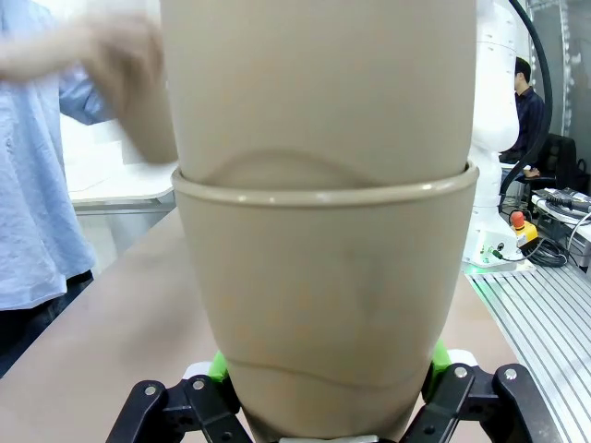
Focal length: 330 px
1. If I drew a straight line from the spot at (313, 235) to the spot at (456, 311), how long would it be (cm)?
40.5 centimeters
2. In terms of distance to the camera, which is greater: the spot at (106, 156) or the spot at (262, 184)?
the spot at (106, 156)
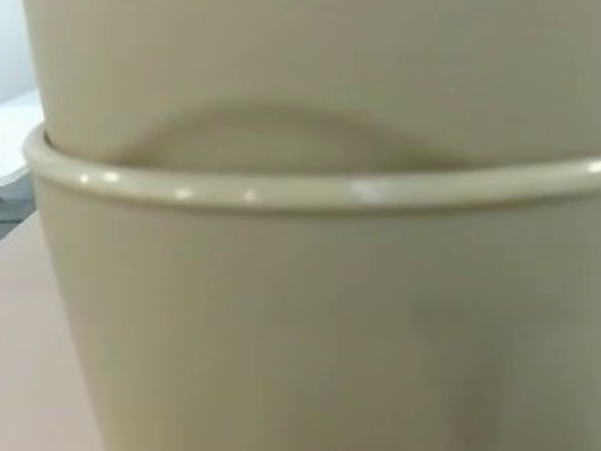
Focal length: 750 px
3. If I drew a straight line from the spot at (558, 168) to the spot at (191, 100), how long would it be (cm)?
3.1 centimeters
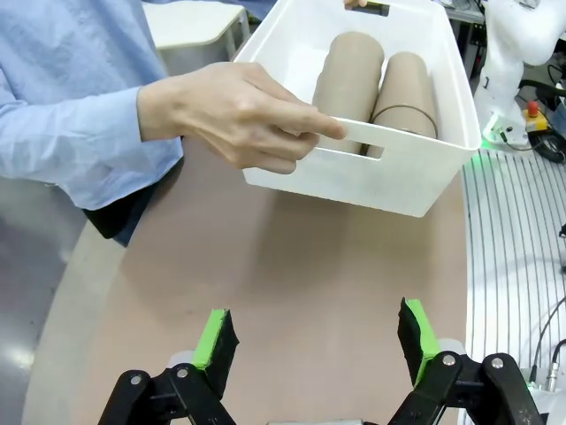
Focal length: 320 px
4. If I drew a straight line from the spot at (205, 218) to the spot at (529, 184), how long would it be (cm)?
84.1 centimeters
